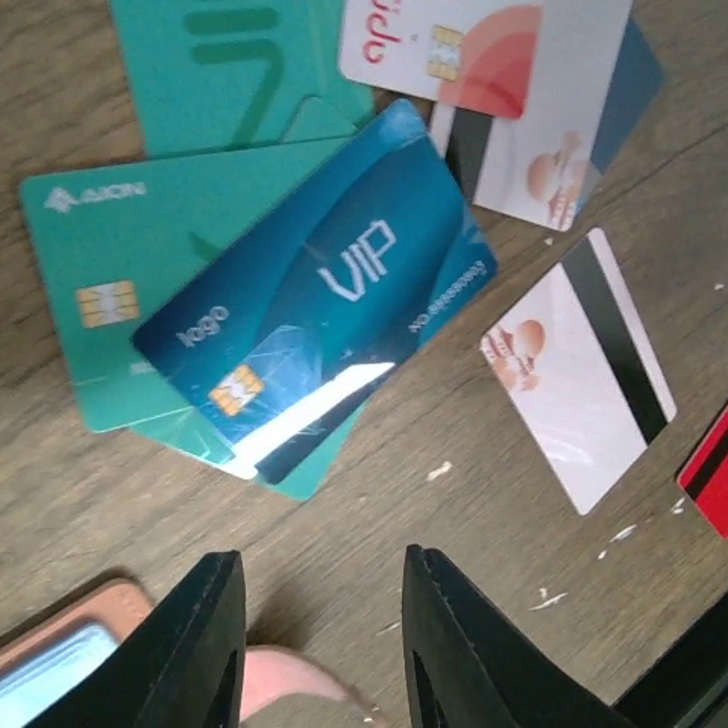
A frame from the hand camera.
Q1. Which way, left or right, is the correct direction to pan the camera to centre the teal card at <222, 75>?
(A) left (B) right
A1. (A)

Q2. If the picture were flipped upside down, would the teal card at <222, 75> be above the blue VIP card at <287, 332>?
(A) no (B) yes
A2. (A)

